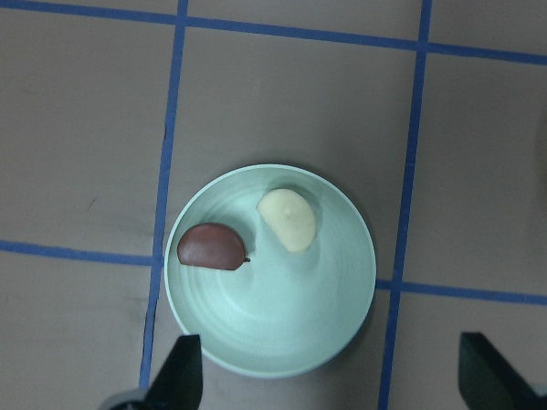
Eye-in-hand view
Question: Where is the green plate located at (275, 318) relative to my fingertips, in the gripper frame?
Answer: 32 mm to the left / 97 mm down / 256 mm forward

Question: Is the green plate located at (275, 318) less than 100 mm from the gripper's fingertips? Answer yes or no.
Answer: no

